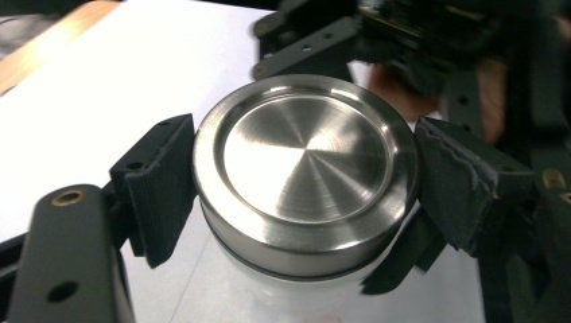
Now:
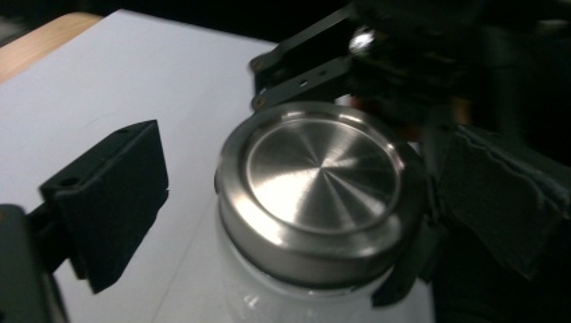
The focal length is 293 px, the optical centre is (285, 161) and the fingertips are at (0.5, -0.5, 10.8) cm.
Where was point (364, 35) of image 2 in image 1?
out of view
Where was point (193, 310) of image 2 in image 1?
[218, 293]
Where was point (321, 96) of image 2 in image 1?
[331, 60]
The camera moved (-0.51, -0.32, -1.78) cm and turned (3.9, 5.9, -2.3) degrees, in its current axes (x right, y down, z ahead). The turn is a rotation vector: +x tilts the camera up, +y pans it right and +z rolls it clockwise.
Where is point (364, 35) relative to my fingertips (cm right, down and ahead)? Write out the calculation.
In image 1: out of view, so can't triangulate
Depth: about 13.0 cm
Right of the camera = (x - centre x) * depth / focal length = (364 - 285) * 13.0 / 293 = 3.5 cm
Down from the camera = (y - centre y) * depth / focal length = (35 - 161) * 13.0 / 293 = -5.6 cm
Offset = (right, down, depth) - fingertips = (3.5, -5.6, 13.0) - (0.5, -0.5, 10.8) = (3.0, -5.1, 2.2) cm
Is that point where the fingertips would close? no
